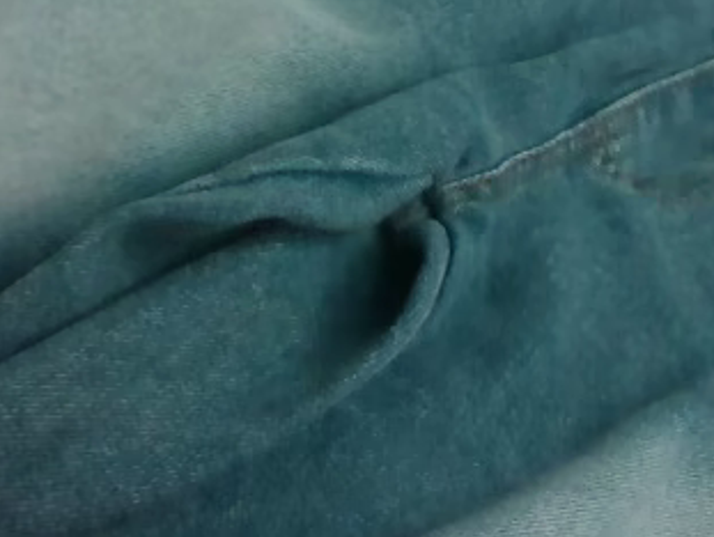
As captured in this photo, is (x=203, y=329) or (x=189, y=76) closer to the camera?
(x=203, y=329)

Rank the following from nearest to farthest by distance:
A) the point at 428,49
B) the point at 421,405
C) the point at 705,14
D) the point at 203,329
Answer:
the point at 203,329, the point at 421,405, the point at 428,49, the point at 705,14

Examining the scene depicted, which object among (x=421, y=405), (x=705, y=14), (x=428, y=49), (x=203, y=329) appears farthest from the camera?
(x=705, y=14)

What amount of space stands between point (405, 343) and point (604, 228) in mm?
110

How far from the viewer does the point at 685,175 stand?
422 millimetres

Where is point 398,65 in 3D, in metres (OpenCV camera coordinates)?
(0.011, -0.053, 0.360)

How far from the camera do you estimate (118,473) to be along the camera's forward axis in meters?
0.254

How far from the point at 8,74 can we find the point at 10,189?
3.0 cm

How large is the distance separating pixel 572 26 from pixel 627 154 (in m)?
0.041

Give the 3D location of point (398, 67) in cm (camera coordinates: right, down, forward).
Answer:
(1.1, -5.2, 36.0)

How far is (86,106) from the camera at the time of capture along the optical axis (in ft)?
1.024

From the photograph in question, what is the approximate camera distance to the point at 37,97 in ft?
1.005

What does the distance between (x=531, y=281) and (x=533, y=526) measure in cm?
7.3

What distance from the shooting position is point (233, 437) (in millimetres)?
273

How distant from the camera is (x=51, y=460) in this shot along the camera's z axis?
245 mm

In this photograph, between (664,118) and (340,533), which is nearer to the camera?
(340,533)

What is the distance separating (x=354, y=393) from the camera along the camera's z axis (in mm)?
308

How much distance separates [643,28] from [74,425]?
0.233 metres

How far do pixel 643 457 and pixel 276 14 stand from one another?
14.2 centimetres

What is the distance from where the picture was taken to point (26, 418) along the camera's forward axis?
24.3 centimetres

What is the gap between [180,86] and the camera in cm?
32.7

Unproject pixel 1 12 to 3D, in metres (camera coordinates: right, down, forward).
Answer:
(-0.080, -0.058, 0.311)

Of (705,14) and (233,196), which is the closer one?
(233,196)
